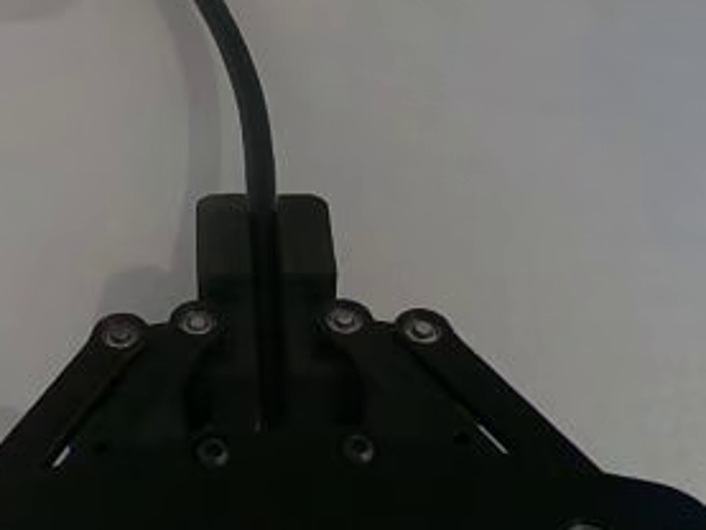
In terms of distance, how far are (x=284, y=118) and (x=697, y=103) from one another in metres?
0.078

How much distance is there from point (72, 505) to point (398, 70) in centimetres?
12.2

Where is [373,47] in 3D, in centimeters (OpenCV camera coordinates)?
(0.4, -4.4, 20.1)

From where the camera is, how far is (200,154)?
0.655 feet

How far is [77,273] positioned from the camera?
7.71 inches

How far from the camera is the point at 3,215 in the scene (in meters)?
0.201

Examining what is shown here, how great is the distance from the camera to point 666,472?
0.177 metres

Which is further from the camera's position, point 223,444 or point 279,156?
point 279,156

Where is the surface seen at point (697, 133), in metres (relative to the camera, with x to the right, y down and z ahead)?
(0.064, -0.025, 0.195)

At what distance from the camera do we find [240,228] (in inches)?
6.39

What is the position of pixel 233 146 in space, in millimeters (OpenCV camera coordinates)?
(-24, -24, 199)

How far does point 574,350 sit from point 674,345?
0.017 m

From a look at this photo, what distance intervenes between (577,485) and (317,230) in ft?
0.217

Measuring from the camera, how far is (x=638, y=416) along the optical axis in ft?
0.592

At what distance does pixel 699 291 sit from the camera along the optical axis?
18.7 cm

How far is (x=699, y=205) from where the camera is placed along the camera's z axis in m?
0.191

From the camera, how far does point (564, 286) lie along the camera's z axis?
0.187 metres

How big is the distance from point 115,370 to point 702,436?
0.100 metres

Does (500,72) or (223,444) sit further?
(500,72)
